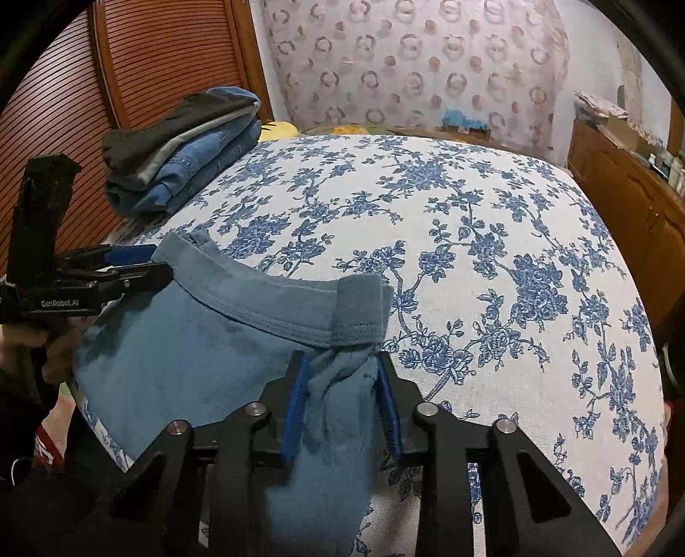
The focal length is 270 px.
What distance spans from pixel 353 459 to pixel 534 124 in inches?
84.40

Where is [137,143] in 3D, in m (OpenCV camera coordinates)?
(-0.259, -0.178, 0.243)

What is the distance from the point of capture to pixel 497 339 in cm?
13.2

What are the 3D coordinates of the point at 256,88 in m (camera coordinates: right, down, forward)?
(-0.421, -0.949, 1.069)

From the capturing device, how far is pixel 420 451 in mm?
61

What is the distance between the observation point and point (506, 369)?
4.68 inches

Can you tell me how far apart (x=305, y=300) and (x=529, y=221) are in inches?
7.99

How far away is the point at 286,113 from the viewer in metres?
1.939

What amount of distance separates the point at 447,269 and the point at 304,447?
5.33 inches

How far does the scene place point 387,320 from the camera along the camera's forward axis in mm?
144

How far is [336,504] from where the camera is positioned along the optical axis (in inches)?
3.23

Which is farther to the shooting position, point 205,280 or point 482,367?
point 205,280

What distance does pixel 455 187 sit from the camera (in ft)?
0.793

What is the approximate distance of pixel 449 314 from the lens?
0.485 ft

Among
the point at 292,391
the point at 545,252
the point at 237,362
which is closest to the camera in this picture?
the point at 292,391

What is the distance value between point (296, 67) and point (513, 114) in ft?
5.279

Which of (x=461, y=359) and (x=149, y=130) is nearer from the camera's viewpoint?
(x=461, y=359)

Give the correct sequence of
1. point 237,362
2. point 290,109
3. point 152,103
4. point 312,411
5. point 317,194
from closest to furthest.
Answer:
point 312,411, point 237,362, point 317,194, point 152,103, point 290,109

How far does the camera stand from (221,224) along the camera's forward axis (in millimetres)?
252

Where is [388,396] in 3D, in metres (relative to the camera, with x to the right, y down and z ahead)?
(0.016, 0.041, 0.088)

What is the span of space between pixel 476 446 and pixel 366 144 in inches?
14.26

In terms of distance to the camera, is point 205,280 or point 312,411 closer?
point 312,411

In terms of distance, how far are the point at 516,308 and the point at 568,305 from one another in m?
0.047
